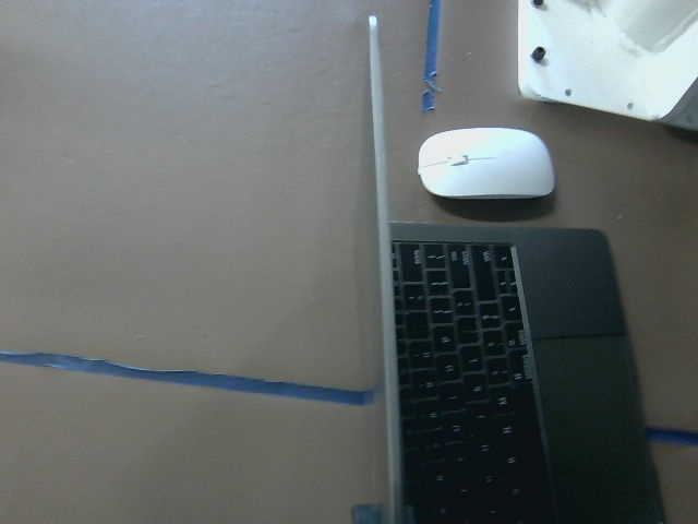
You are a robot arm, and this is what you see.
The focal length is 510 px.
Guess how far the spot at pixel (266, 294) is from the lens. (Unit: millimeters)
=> 360 mm
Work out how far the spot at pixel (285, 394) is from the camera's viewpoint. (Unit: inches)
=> 13.5 in
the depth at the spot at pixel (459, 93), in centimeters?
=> 43.3 cm
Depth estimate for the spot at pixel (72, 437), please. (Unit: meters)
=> 0.317 m
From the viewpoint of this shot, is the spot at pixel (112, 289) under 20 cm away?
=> no
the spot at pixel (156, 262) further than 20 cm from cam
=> yes
